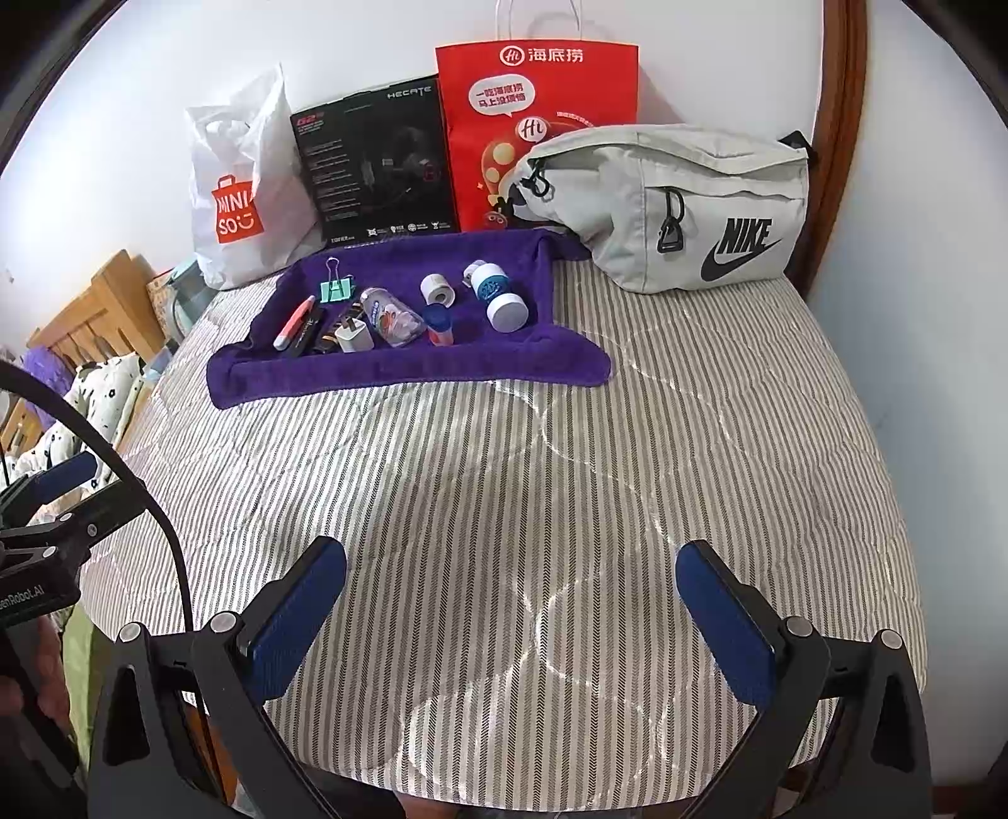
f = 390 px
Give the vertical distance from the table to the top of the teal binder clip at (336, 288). 27mm
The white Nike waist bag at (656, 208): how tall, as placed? 172mm
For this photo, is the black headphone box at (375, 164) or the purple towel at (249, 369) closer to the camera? The purple towel
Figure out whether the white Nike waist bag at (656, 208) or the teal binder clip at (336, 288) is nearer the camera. The white Nike waist bag
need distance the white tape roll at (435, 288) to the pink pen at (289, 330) 180mm
